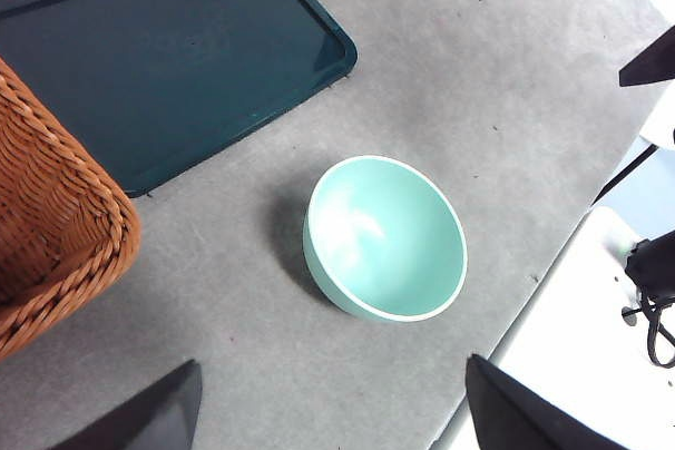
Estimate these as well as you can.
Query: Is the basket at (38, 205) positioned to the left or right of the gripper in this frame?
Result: left
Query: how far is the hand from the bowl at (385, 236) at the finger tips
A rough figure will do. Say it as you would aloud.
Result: twenty-eight centimetres
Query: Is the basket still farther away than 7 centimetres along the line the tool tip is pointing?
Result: yes
